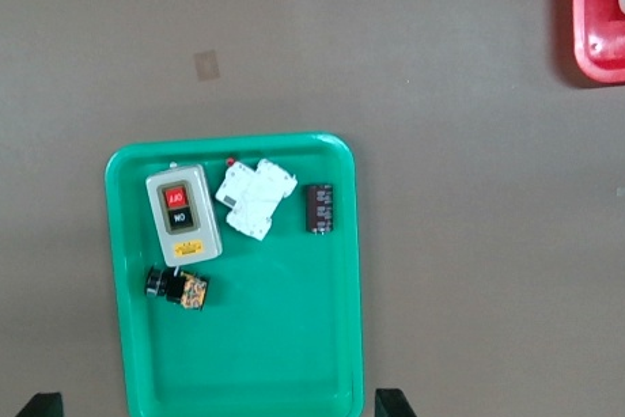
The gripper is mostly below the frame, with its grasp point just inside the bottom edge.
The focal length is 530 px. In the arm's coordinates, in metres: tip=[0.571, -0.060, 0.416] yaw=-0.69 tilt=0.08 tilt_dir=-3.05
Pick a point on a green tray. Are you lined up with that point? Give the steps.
Green tray: at (231, 146)
Going straight down, the gripper lands at: (267, 208)
Gap right in the picture ≈ -0.037 m
Gap up in the picture ≈ 0.064 m
Picture right, in the arm's axes = (cos(yaw), sin(yaw)) = (cos(-0.69), sin(-0.69)) = (0.771, -0.637)
Picture up, in the arm's axes = (-sin(yaw), cos(yaw)) = (0.637, 0.771)
Move = gap right * picture right + gap up * picture up = -0.037 * (0.771, -0.637) + 0.064 * (0.637, 0.771) = (0.012, 0.073) m
Target = tip + move = (0.571, -0.060) + (0.012, 0.073) = (0.583, 0.013) m
Length of the move = sqrt(0.012^2 + 0.073^2) = 0.074 m
Lined up (within 0.02 m)? 0.074 >= 0.02, so no
